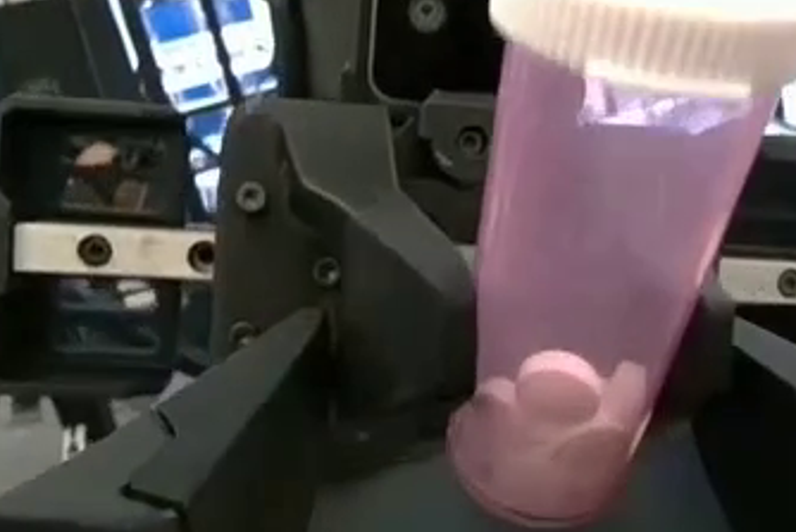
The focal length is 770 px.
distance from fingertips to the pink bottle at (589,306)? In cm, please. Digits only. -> 3.4
